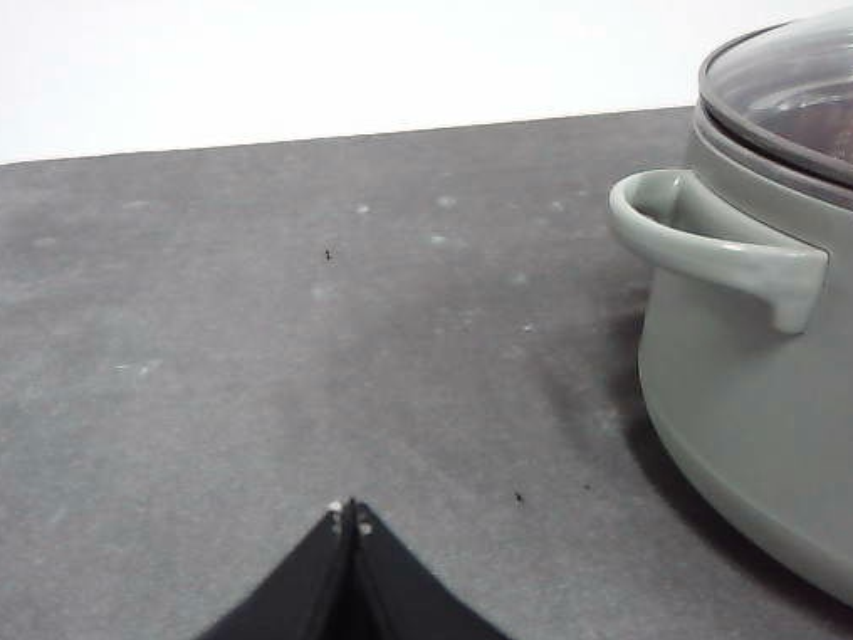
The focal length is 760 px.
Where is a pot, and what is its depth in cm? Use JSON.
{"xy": [758, 236], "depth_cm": 21.2}
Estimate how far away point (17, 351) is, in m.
0.424
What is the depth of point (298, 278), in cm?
48.0
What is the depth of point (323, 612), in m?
0.096
